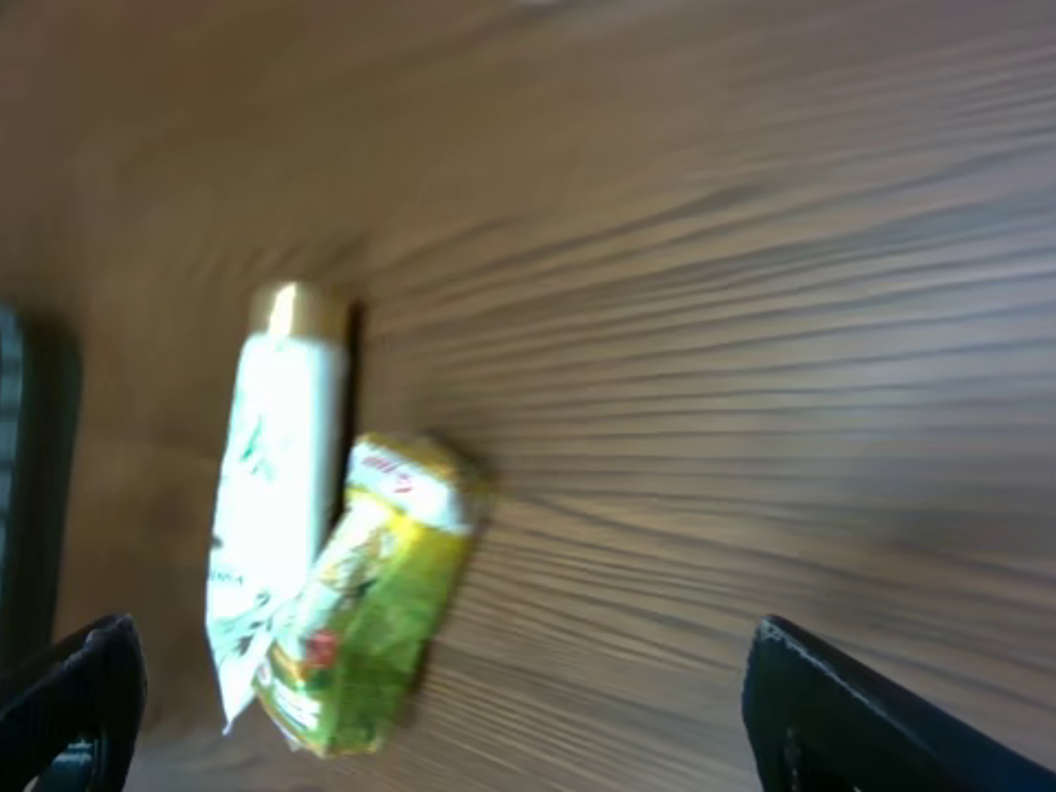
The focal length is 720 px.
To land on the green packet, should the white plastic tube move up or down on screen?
Down.

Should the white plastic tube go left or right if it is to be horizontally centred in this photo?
Right.

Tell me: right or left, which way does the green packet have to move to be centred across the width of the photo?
Right.

